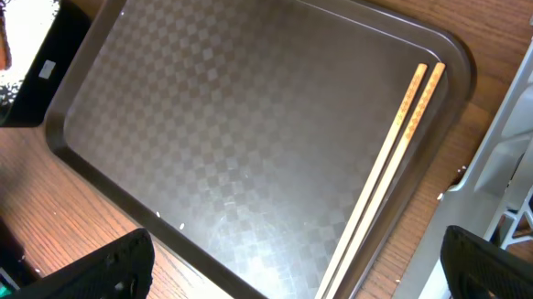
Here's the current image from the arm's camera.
planar fingertip move to the white barcode sticker - 29.6 cm to the left, then 1.1 cm up
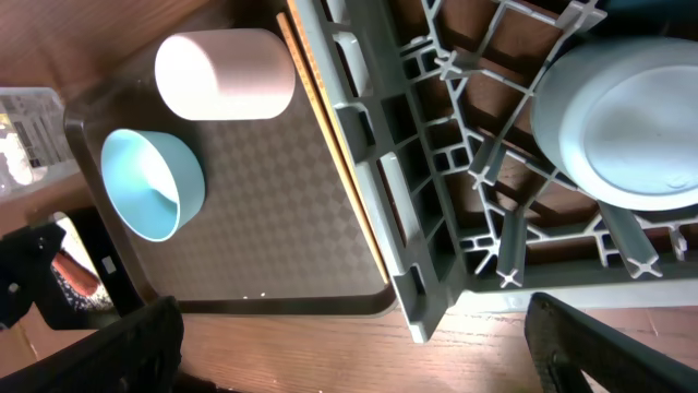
planar fingertip move to the white cup near column 224, row 69 - 8.2 cm to the left, then 5.0 cm up
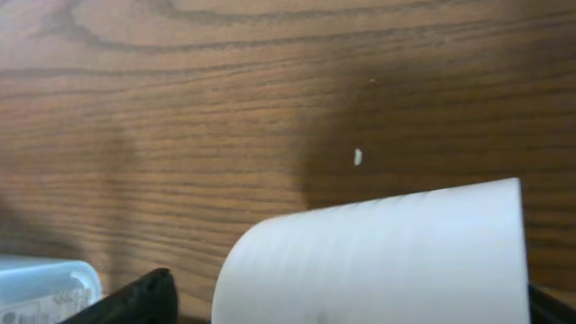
planar fingertip move to the white barcode sticker - 13.7 cm to the left, then 5.8 cm down
